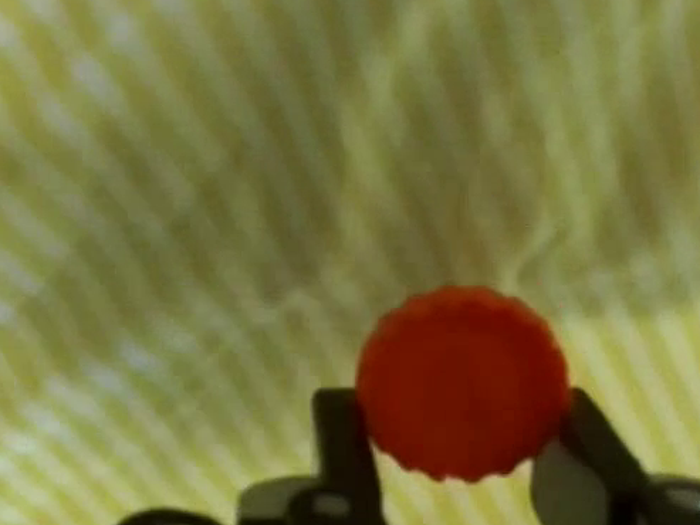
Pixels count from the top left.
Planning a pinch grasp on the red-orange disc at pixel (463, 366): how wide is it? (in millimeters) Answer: 30 millimeters
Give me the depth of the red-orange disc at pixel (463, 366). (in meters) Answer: 0.150 meters
